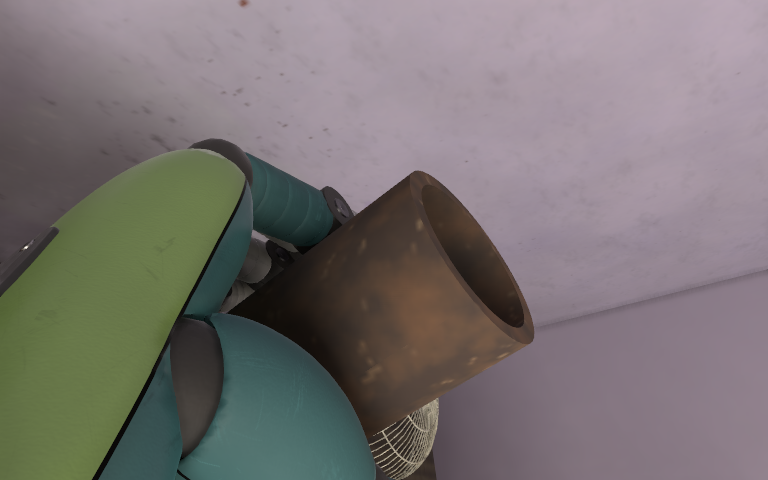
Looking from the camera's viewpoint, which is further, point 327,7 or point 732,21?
point 732,21

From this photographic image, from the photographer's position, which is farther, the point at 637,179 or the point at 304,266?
the point at 637,179

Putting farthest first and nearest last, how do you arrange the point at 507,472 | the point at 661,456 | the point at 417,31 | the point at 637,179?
the point at 507,472 → the point at 661,456 → the point at 637,179 → the point at 417,31

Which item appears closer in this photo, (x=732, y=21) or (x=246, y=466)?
(x=246, y=466)

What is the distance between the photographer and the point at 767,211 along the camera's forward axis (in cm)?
140.9

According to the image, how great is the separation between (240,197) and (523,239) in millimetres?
1315

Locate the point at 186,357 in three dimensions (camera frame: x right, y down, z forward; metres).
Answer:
(-0.030, 0.018, 0.094)

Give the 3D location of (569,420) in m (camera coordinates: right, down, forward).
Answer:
(0.555, 0.540, 1.865)

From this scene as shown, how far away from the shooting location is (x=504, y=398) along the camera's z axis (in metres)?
1.979

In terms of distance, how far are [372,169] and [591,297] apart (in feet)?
3.298

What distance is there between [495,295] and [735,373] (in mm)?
1836

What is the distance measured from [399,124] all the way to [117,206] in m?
0.878

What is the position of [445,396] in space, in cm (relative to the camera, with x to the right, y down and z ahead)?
(20.5, 52.0, 207.3)

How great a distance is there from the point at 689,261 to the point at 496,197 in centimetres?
73.6

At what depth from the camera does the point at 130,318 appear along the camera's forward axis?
88mm

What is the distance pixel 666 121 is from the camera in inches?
40.97

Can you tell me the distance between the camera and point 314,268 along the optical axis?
14.5 cm

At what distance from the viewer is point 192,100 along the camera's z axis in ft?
2.834

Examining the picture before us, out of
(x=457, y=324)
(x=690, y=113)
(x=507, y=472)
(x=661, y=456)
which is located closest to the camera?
(x=457, y=324)

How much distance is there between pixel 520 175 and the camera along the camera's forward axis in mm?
1145

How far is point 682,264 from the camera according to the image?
1.650 meters

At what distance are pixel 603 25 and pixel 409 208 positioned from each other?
2.608 ft

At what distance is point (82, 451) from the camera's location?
7.3cm
